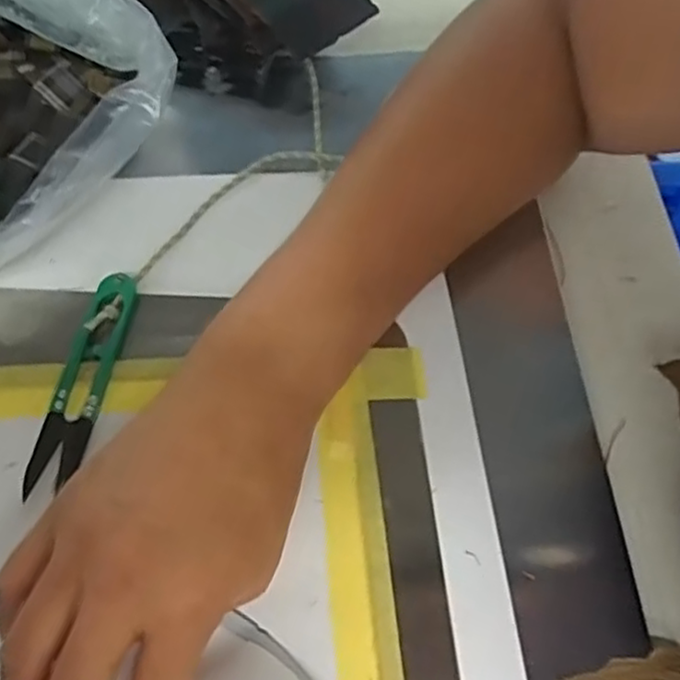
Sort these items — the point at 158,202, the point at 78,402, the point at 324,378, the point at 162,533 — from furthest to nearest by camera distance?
the point at 158,202
the point at 78,402
the point at 324,378
the point at 162,533

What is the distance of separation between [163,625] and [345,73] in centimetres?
30.8

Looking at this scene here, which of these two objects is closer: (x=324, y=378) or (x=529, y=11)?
(x=324, y=378)

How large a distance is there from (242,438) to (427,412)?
3.83 inches

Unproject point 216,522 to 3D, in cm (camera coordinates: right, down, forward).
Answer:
(-4.3, 6.2, 24.3)

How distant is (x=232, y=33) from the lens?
0.379 meters

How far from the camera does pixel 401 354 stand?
1.076 feet

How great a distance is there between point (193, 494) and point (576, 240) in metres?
0.236

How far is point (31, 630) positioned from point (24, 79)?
0.285 meters

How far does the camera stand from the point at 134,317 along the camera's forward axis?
32.6cm

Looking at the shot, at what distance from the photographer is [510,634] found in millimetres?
287

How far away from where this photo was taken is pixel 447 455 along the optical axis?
31.2 centimetres

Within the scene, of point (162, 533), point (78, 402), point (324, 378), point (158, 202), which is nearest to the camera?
point (162, 533)

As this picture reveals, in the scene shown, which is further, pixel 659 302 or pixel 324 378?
pixel 659 302

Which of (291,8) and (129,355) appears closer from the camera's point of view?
(129,355)

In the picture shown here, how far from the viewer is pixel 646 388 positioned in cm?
33.7

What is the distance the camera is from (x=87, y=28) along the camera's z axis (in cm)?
34.7

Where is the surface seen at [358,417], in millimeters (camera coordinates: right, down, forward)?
(7, 34, 314)

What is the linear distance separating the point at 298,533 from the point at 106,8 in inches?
10.51

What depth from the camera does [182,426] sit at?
0.250 metres

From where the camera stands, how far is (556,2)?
30.7cm

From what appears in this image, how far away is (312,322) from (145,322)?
10.0 centimetres

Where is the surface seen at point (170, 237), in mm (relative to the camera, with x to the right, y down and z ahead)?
(-86, -51, 344)
